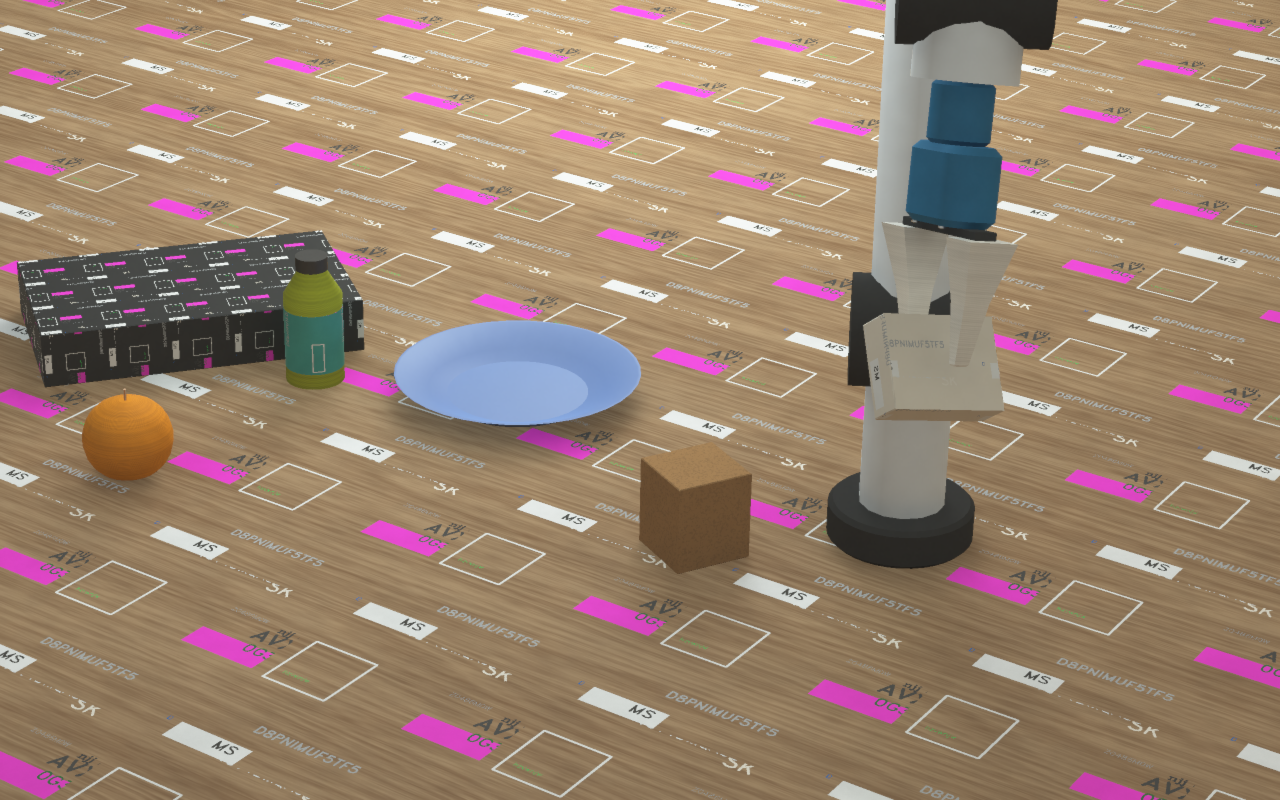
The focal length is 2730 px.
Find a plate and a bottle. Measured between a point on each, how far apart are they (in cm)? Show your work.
Plate: at (517, 373), depth ~ 258.0 cm
Bottle: at (313, 324), depth ~ 252.1 cm
Gap across the image ~ 19.1 cm
Depth gap = 258.0 - 252.1 = 5.9 cm
Straight-line distance = sqrt(gap across the image**2 + depth gap**2) = sqrt(19.1**2 + 5.9**2) = 20.0 cm
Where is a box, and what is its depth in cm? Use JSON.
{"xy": [169, 307], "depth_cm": 258.2}
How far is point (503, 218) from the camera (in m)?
2.94
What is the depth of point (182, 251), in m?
2.71
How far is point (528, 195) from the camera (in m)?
3.01
